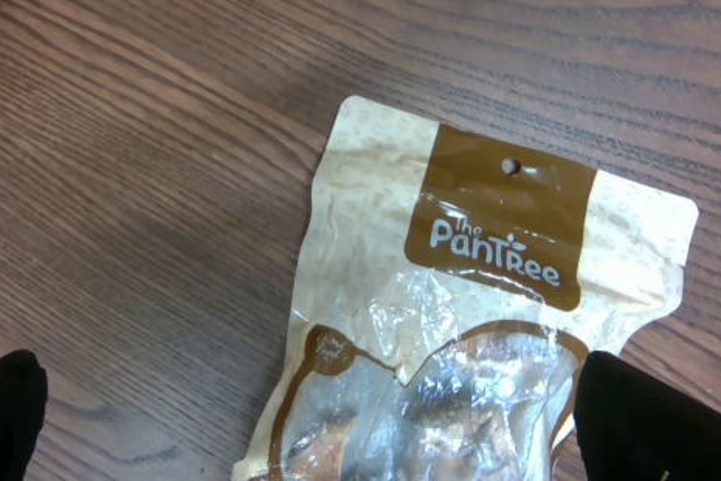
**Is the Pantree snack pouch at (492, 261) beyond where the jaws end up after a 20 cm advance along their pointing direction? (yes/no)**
no

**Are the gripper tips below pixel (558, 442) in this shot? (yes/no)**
No.

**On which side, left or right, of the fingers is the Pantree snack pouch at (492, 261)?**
Right.

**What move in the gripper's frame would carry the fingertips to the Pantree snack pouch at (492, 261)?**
Right by 7.5 cm, down by 3.5 cm, forward by 9.7 cm.

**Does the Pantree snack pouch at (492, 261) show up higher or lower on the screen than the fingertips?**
Higher.

